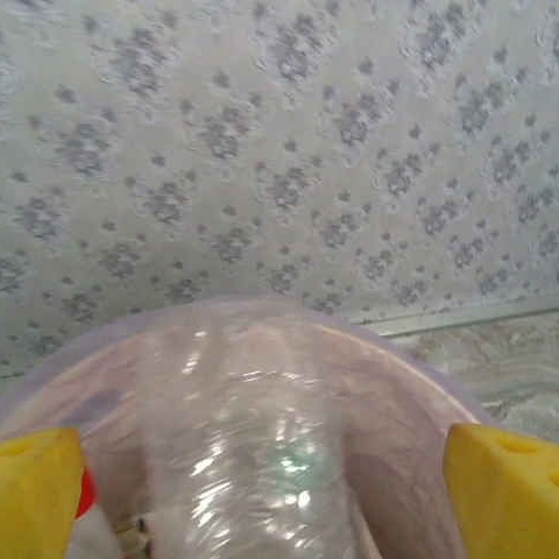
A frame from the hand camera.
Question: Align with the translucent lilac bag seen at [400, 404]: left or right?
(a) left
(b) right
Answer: b

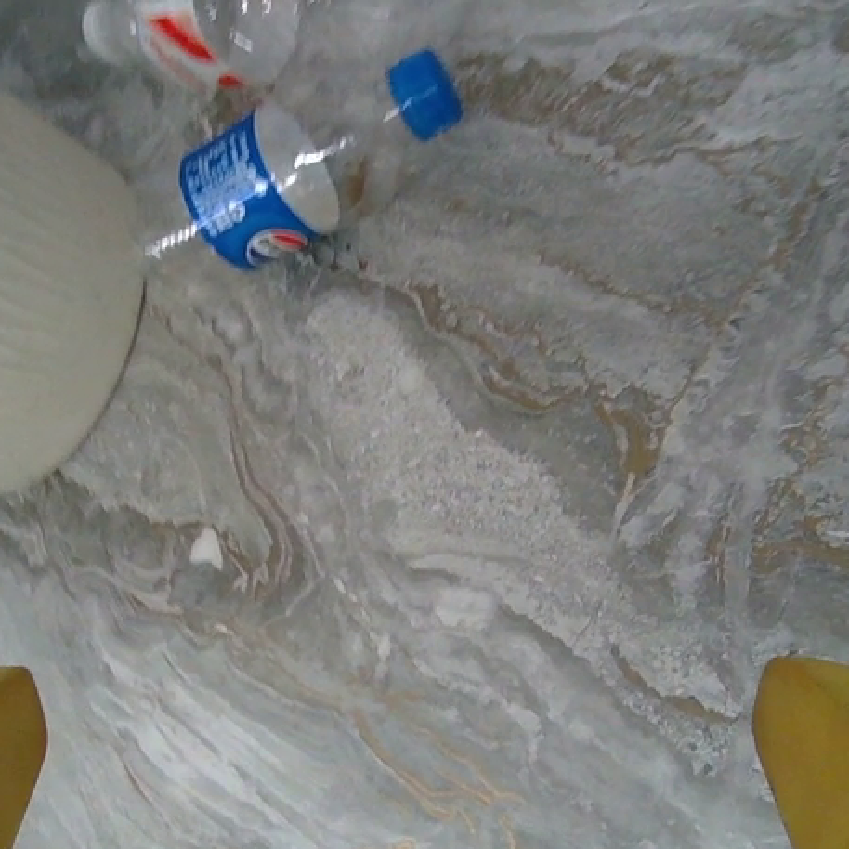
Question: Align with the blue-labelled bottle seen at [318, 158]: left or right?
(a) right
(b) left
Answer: b

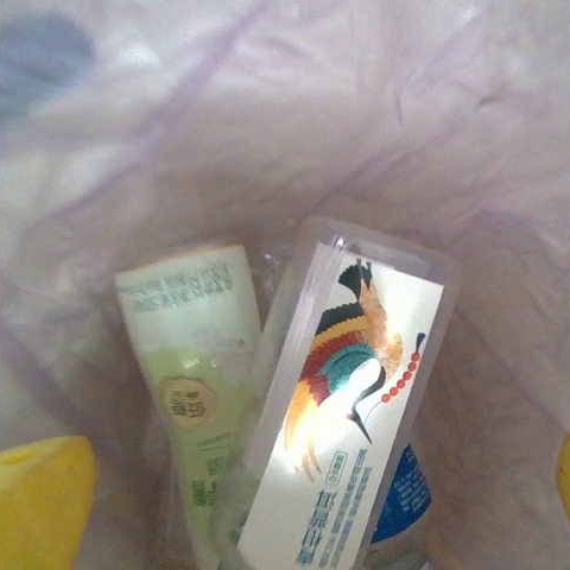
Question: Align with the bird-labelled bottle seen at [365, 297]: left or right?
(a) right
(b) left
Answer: a

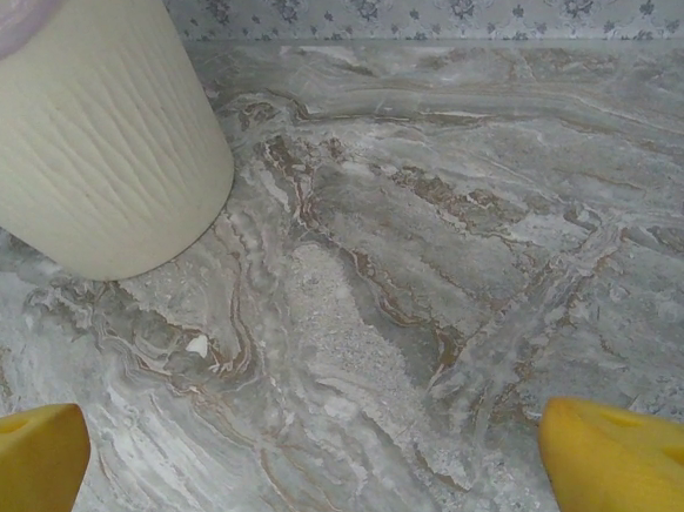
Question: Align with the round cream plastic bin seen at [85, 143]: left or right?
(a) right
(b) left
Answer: b

